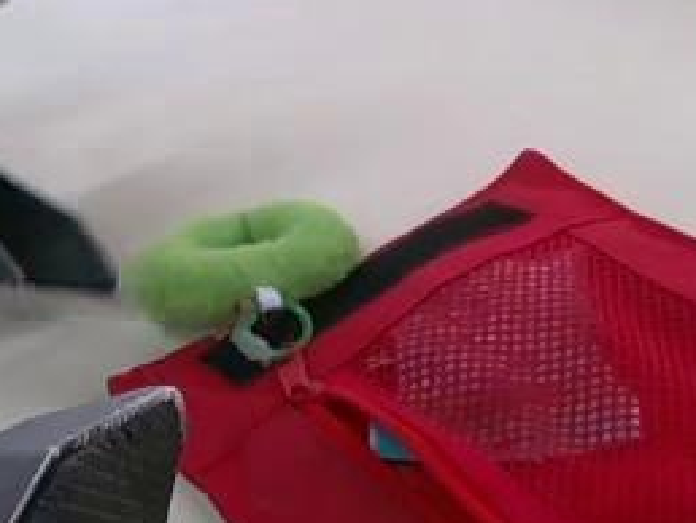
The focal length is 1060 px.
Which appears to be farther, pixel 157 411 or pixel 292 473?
pixel 292 473

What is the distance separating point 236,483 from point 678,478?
0.117 meters

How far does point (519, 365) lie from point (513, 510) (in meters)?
0.056

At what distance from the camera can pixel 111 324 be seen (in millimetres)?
348

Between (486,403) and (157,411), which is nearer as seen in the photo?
(157,411)

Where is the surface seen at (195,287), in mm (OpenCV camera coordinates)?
(-47, 9, 336)

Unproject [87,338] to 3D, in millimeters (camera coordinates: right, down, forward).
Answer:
(-83, 25, 343)

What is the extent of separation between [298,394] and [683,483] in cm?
11.2

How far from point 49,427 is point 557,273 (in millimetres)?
262

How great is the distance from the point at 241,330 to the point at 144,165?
12.3 cm

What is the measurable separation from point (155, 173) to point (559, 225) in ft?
0.524

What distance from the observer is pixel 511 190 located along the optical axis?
0.381 m

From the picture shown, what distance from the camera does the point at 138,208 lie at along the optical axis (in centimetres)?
39.8

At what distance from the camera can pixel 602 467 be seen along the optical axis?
0.871 feet

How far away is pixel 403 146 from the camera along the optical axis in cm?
41.7

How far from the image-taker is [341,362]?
12.33 inches

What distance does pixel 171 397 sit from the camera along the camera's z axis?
0.104m

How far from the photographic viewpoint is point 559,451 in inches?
10.71

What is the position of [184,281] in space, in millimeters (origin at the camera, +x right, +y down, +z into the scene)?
(-51, 7, 338)

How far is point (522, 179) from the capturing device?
38.4 cm
